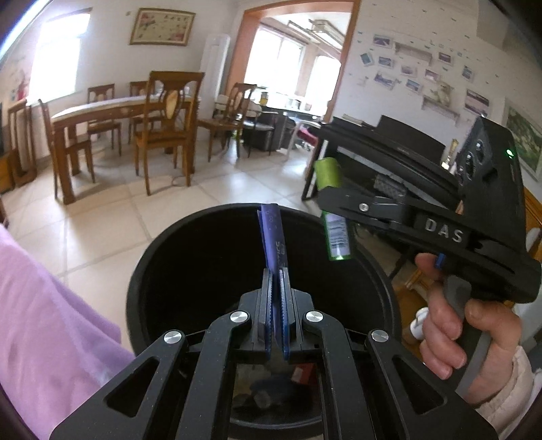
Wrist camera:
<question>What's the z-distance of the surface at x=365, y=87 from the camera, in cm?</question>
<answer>Approximately 149.4 cm.</answer>
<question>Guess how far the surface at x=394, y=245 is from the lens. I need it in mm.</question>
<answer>Roughly 1610 mm.</answer>
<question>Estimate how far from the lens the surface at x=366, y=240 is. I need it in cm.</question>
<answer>Approximately 163.1 cm.</answer>
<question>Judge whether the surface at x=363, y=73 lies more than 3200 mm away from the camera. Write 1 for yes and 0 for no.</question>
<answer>0</answer>
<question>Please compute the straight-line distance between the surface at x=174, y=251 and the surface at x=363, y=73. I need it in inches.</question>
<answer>Around 84.8 in.</answer>
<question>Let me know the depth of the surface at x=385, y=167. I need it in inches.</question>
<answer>Depth: 47.7 in.</answer>
